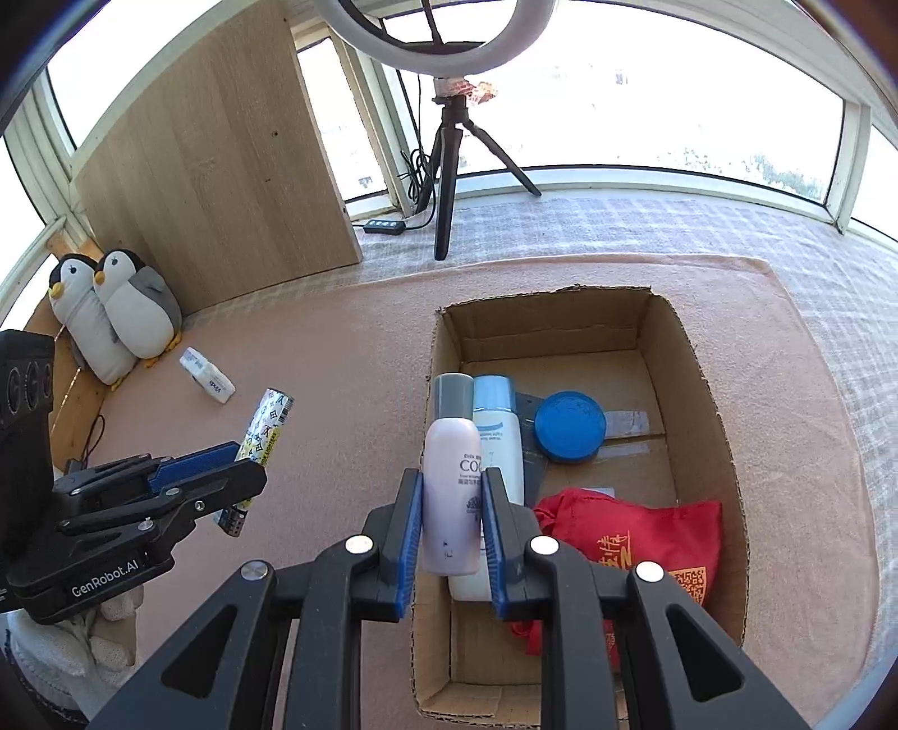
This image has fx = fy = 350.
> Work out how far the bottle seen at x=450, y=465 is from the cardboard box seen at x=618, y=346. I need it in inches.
8.3 inches
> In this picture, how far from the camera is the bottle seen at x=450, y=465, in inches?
4.2 inches
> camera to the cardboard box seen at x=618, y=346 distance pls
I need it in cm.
25.6 centimeters
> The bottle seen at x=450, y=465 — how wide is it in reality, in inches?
0.7 inches
